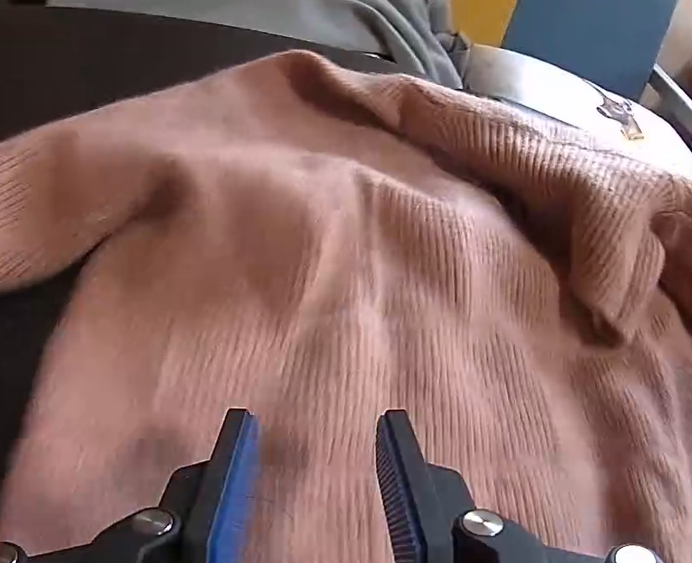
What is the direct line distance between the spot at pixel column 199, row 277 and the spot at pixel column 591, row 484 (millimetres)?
The segment joining the spot at pixel column 199, row 277 and the spot at pixel column 591, row 484 has a length of 171 millimeters.
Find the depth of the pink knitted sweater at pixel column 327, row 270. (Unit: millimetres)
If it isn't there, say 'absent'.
From the lens, the pink knitted sweater at pixel column 327, row 270 is about 189 millimeters away.
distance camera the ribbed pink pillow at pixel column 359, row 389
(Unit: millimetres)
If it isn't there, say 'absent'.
absent
